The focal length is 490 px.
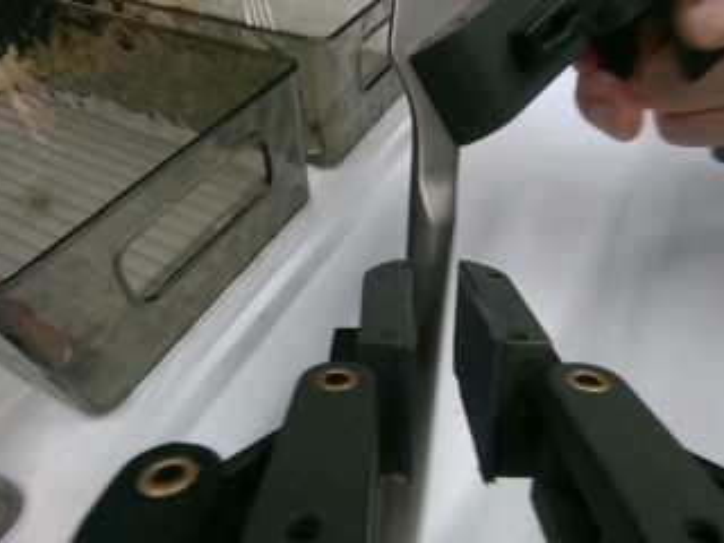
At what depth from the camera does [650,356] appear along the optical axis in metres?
0.206

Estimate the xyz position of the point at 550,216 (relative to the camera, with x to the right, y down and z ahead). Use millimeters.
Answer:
(104, -30, 264)

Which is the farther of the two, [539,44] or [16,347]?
[16,347]

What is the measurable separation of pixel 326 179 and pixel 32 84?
0.750 feet

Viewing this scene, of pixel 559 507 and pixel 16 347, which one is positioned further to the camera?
pixel 16 347

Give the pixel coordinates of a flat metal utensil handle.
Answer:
(431, 216)

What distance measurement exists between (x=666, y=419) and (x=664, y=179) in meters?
0.160

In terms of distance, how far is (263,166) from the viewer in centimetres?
22.3

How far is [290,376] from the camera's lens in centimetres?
20.3

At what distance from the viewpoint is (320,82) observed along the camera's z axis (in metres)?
0.249

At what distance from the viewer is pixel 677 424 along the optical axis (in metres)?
0.186

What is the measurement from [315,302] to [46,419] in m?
0.113

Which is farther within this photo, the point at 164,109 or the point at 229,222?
the point at 164,109

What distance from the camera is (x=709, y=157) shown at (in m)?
0.295

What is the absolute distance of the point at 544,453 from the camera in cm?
6.8

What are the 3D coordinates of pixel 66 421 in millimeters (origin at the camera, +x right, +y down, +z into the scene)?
(-112, 57, 192)

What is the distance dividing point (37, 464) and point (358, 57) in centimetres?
23.5

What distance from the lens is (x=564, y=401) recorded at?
0.200 feet
